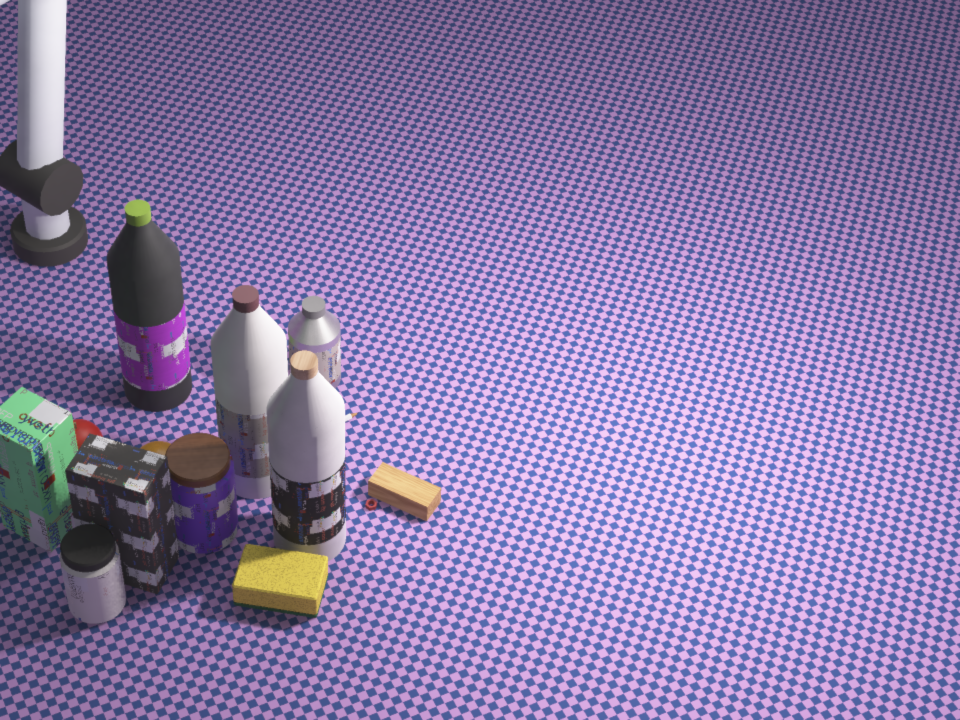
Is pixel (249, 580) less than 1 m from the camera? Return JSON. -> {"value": false}
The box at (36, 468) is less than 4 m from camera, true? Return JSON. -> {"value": true}
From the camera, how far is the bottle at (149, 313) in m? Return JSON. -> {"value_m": 2.20}
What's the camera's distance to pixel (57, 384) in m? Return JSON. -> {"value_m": 2.35}
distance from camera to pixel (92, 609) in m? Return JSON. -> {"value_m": 2.07}
